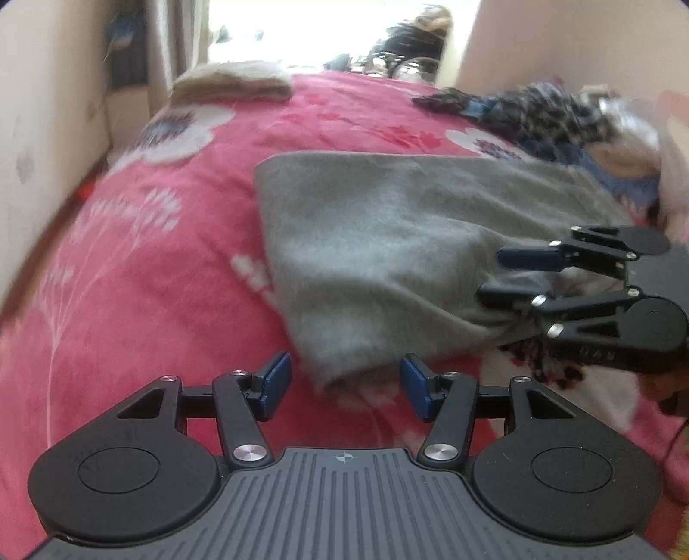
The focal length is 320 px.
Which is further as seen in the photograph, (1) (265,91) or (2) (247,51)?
(2) (247,51)

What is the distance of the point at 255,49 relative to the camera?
170.2 centimetres

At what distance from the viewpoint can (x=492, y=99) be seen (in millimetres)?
662

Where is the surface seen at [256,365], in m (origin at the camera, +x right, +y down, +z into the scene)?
(-0.053, 0.048, 0.176)

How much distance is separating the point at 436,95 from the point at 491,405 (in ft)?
2.468

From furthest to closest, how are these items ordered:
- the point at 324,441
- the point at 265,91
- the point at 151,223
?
the point at 265,91, the point at 151,223, the point at 324,441

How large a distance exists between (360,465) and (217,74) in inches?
23.53

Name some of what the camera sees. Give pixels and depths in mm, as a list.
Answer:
- pink floral bedspread (142, 275): 202 mm
- grey garment (379, 241): 227 mm

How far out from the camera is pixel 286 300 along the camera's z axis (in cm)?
18.9

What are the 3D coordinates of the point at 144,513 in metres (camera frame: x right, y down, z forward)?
(-0.036, 0.041, 0.037)

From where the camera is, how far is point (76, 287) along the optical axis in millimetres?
184

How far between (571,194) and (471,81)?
1.710 metres

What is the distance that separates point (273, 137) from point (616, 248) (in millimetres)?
396

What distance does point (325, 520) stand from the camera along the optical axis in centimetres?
4.2

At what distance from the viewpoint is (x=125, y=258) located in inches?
8.31

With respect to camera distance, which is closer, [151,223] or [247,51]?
[151,223]

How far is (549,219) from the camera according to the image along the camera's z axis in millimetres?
302

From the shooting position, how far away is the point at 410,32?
1676 millimetres
